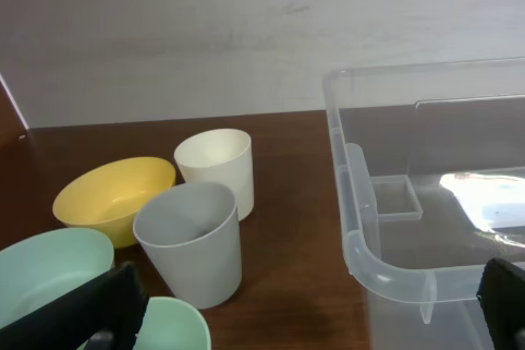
Operator: Is the cup at a distance of more than 20 cm from the gripper's fingertips, in a straight line? True or false?
Robot: True
Operator: The yellow bowl at pixel x=100, y=201 doesn't move. Which way, right or left, does the cup need to travel in the image to reach it?
Robot: left
Operator: Does a forward move of 47 cm take the gripper's fingertips past the yellow bowl at pixel x=100, y=201? True or false?
Robot: True
